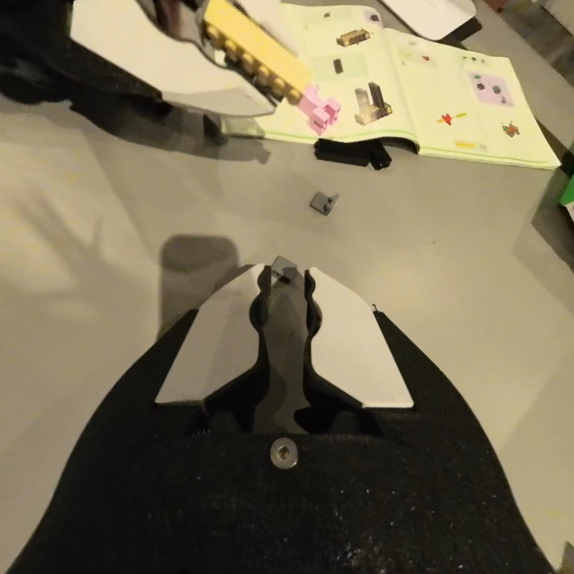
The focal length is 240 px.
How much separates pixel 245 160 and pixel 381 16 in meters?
0.294

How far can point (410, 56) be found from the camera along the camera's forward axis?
28.0 centimetres

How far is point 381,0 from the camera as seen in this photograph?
298 mm

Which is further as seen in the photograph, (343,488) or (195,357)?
(195,357)

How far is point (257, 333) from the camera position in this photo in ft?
0.274

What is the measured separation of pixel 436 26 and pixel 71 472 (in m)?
0.517

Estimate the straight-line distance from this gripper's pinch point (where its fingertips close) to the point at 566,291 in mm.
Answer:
294

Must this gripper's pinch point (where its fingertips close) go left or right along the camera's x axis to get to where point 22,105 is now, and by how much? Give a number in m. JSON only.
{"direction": "left", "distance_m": 0.178}

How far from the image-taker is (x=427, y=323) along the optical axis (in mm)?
191

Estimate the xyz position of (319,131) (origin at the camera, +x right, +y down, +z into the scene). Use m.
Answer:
(0.029, -0.137, 0.213)

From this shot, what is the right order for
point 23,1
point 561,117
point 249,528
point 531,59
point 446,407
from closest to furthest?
point 249,528 → point 446,407 → point 23,1 → point 561,117 → point 531,59

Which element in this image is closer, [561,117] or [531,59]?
[561,117]

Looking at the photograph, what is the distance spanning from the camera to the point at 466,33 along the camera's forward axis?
33.3cm

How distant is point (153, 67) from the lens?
4.43 inches

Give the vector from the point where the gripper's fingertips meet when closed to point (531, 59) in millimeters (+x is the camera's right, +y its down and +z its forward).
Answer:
(361, -326, 213)

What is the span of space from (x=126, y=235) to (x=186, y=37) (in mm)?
138

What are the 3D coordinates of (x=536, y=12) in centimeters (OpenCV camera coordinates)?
(220.2, -242.9, 212.8)

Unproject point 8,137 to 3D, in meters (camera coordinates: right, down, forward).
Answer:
(-0.178, -0.096, 0.154)

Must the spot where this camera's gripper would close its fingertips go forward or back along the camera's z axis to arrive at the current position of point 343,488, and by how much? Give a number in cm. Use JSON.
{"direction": "back", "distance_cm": 9.9}

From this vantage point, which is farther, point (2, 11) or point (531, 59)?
point (531, 59)

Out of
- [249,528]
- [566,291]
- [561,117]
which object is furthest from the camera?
[561,117]

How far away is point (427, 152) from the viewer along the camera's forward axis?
241 millimetres

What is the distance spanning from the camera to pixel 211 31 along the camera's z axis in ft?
0.332

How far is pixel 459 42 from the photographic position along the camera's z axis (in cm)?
32.2

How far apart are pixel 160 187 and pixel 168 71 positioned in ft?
0.237

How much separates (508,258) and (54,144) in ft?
1.250
